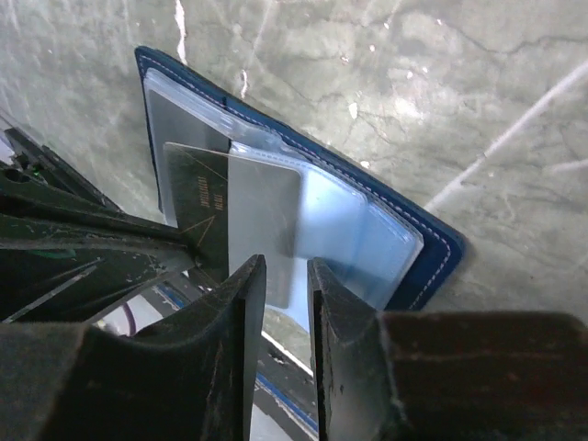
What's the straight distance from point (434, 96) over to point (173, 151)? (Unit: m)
0.106 m
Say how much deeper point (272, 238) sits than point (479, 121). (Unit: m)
0.062 m
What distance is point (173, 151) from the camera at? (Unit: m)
0.152 m
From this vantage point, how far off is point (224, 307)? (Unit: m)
0.087 m
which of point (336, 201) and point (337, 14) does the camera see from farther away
Point (336, 201)
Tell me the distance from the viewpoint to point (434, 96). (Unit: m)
0.093 m
